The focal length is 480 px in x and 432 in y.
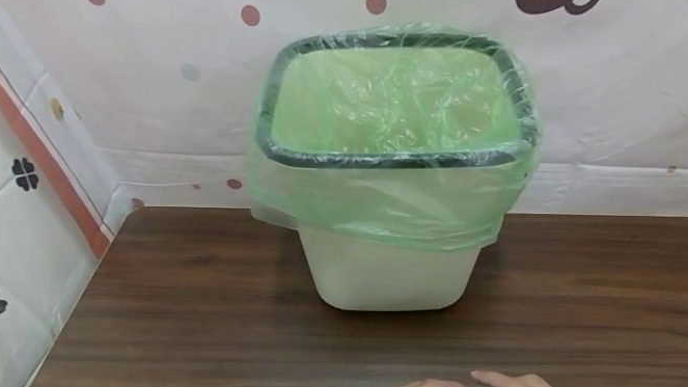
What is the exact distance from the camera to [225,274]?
0.63 m

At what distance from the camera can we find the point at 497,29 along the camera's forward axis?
19.70 inches

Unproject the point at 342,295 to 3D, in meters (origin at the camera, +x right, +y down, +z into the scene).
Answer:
(-0.002, 0.127, 0.530)

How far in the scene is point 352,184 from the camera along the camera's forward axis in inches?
14.35

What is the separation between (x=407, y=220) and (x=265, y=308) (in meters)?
0.27

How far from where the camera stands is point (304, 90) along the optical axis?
0.47m

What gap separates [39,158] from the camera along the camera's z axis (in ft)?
1.86

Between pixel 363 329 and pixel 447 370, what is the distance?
0.11 m

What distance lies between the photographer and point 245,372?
513 mm

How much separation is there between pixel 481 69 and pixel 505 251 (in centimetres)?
26.2

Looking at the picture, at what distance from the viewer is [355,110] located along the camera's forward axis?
0.53 metres

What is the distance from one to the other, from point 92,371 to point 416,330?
0.37 metres

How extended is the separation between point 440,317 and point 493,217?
206mm

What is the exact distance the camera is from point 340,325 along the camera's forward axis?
1.810 ft

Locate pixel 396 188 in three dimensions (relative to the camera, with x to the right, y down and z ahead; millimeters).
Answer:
(40, -3, 368)

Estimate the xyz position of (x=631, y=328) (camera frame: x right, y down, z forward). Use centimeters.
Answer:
(33.2, 17.2, 51.7)

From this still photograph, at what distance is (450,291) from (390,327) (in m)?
0.09

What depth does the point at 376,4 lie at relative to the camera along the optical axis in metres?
0.50
